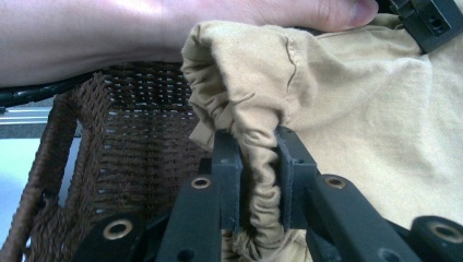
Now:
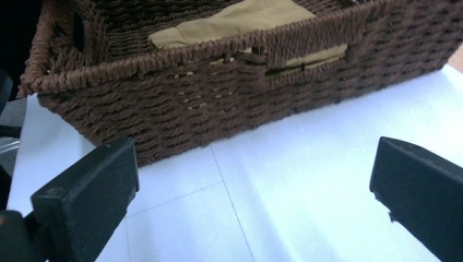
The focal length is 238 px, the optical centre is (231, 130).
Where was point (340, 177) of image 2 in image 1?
out of view
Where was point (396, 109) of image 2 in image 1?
out of view
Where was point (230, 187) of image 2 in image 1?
out of view
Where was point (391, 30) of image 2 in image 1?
out of view
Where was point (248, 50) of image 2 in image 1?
out of view
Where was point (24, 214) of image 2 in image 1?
out of view
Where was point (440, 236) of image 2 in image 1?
on the gripper
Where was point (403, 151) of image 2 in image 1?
on the gripper
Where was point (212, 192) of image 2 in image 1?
out of view
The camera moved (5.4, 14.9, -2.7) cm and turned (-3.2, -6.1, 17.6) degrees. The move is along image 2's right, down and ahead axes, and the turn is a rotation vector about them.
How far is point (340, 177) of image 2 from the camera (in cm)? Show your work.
Same point in image 1: out of view, so can't triangulate
Depth by eye ~ 21.3 cm
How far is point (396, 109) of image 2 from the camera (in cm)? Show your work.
Same point in image 1: out of view, so can't triangulate
Depth by eye ~ 25.0 cm
